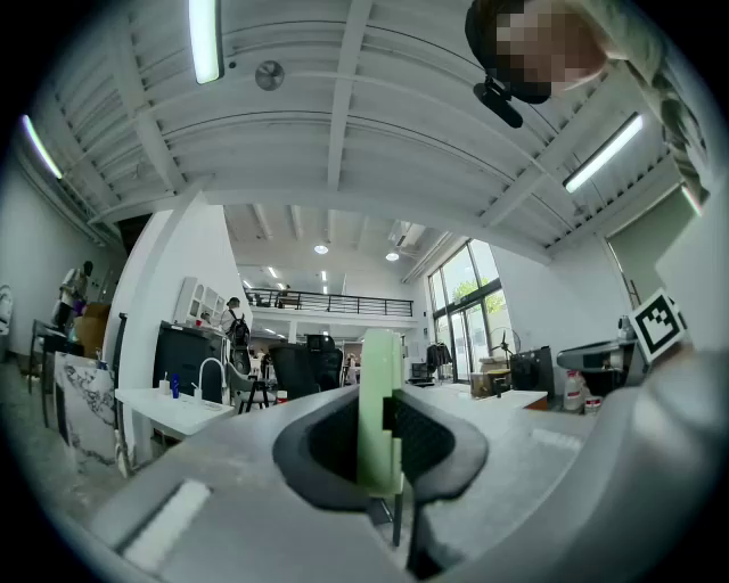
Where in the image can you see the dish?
[379,402]

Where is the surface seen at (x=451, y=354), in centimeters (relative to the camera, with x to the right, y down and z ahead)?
(272.5, 196.6, 528.1)

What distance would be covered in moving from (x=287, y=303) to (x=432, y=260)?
20.240ft

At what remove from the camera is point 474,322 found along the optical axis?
4.513 metres

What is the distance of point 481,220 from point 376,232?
204.08 inches

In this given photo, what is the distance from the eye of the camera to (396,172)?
146.2 centimetres

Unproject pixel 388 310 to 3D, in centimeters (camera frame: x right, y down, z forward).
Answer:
(83.5, 63.2, 753.7)

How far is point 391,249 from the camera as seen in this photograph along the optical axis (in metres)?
7.580

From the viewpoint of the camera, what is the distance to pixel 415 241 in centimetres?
627.3

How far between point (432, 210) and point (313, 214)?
5.664m

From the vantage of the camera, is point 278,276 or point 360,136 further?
point 278,276

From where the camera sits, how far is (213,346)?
117.4 cm

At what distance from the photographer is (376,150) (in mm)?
1264

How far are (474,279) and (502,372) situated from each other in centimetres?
289.6

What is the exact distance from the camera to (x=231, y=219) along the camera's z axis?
17.612ft

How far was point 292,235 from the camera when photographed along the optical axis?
22.771ft

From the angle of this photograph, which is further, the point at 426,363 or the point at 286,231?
the point at 286,231

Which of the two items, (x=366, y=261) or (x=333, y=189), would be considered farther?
(x=366, y=261)
